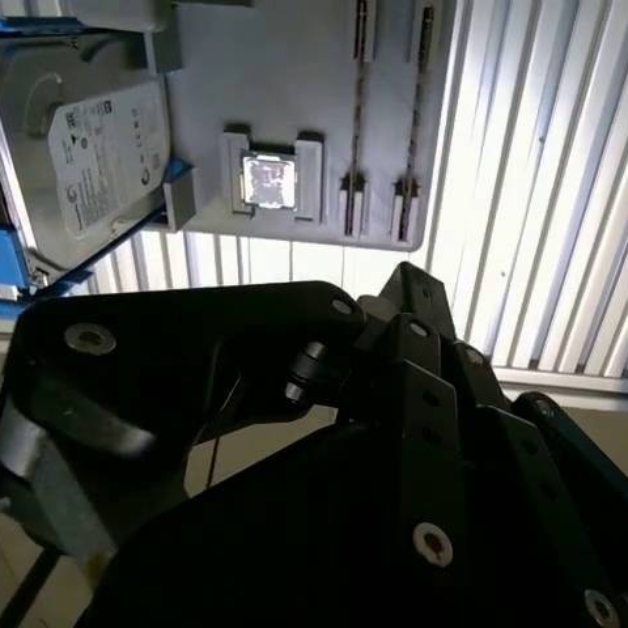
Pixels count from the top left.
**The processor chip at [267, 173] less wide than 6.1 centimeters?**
yes

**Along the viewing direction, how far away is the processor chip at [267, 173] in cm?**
33.2

